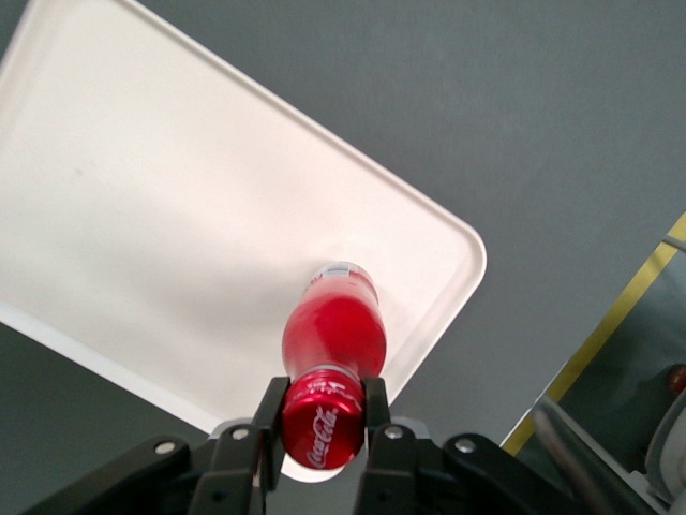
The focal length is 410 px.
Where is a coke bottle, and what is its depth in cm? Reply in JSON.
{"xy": [332, 333], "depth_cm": 17.7}
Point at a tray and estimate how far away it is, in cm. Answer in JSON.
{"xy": [161, 247], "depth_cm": 31.2}
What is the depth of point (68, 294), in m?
0.317
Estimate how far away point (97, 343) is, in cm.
32.6
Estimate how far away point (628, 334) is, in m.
1.296
